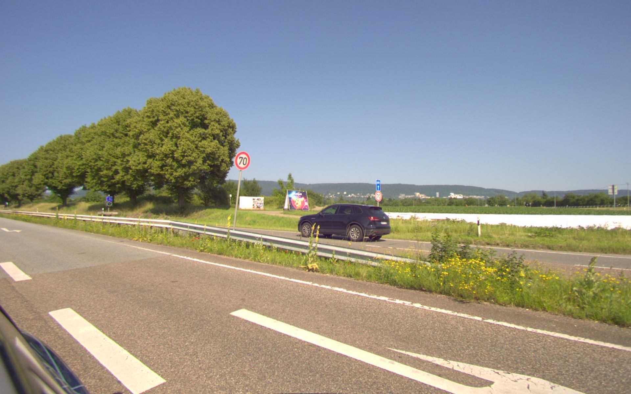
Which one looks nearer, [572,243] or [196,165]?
[572,243]

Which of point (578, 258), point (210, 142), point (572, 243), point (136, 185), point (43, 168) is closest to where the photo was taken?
point (578, 258)

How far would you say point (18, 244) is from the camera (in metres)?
12.2

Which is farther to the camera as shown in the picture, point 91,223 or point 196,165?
point 196,165

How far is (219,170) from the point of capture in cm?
4150

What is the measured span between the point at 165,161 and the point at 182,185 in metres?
3.16

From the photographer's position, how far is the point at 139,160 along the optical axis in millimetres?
37466

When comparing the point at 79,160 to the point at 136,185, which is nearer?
the point at 136,185

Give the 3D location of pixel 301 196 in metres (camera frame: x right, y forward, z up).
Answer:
(-1.11, 38.99, -0.13)

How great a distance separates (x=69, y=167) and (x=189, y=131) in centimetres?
2789

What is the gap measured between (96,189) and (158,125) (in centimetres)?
2357

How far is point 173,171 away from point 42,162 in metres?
58.4

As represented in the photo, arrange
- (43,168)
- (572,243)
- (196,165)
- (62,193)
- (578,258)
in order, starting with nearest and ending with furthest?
(578,258) < (572,243) < (196,165) < (43,168) < (62,193)

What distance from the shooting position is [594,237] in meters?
13.5

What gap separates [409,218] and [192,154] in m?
30.4

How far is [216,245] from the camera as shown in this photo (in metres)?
9.91

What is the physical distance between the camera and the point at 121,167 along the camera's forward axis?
41823mm

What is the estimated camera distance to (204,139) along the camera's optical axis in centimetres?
4118

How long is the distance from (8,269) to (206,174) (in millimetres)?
34721

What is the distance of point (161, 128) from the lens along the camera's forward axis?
37563mm

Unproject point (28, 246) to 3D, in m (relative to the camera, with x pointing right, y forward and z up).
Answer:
(-10.03, 11.64, -1.75)

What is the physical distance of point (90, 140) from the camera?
57224 millimetres

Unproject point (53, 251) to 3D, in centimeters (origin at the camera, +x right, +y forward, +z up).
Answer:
(-797, 1015, -169)
